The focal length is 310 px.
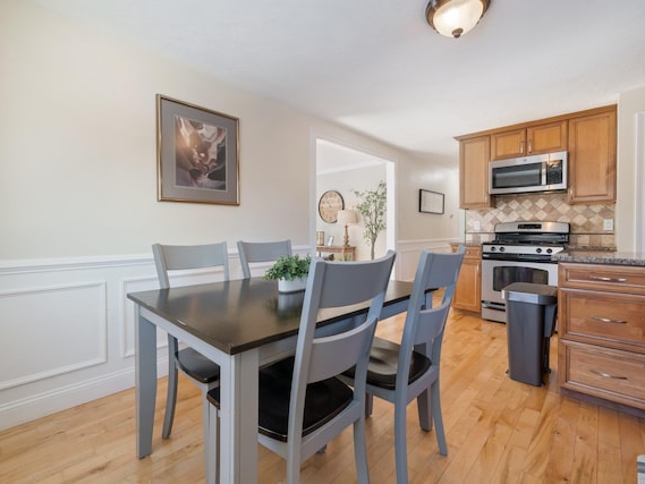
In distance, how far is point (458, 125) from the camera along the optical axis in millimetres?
3634

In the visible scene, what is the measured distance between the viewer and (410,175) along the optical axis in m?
5.03

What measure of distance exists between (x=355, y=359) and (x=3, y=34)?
241 cm

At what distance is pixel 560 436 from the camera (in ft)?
5.17

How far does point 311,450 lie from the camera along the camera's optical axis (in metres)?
0.96

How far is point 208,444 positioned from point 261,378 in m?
0.30

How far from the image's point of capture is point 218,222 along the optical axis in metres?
2.59

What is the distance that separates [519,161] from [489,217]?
78 centimetres

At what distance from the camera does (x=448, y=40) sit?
2006 mm

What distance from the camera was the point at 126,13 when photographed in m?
1.78

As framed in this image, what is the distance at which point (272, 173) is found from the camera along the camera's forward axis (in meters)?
2.99

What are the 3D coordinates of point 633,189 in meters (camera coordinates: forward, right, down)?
(2.72, 2.74, -0.46)

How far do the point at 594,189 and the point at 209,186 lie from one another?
374 cm

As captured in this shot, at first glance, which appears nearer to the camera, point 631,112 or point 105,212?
point 105,212

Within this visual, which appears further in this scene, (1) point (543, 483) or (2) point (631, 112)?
(2) point (631, 112)

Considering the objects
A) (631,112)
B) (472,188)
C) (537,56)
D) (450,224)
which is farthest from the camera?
(450,224)

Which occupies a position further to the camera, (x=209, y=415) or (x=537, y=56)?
(x=537, y=56)

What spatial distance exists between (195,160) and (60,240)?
102cm

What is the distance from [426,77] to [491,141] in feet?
5.89

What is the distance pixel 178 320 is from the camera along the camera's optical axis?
104 centimetres

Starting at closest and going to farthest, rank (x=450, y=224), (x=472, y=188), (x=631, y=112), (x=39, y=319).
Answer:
(x=39, y=319) → (x=631, y=112) → (x=472, y=188) → (x=450, y=224)

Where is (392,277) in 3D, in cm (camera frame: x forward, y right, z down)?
(481, 110, 54)

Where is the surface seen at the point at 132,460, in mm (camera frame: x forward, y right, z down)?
(1434, -875, 1006)
